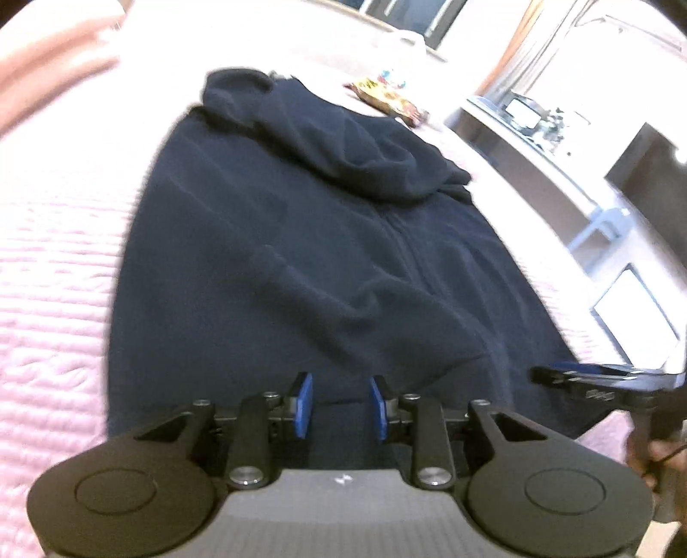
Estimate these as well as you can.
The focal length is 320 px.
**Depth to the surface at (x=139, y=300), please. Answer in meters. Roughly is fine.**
0.15 meters

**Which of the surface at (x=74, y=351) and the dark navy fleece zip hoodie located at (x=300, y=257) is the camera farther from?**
The dark navy fleece zip hoodie located at (x=300, y=257)

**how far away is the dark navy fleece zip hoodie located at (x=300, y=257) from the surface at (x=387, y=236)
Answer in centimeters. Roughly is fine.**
10 centimeters

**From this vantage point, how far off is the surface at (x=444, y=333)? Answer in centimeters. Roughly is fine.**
20 centimeters

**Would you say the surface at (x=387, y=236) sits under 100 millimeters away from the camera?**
No

